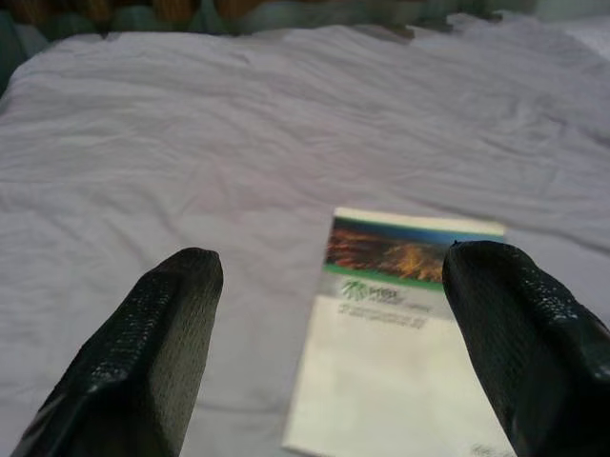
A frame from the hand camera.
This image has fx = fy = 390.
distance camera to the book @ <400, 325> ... 36.2 centimeters
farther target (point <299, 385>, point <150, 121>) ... point <150, 121>
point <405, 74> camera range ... 81.2 centimeters
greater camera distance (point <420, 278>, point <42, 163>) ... point <42, 163>
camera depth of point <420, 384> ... 32.5 centimeters
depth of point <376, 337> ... 35.3 centimeters
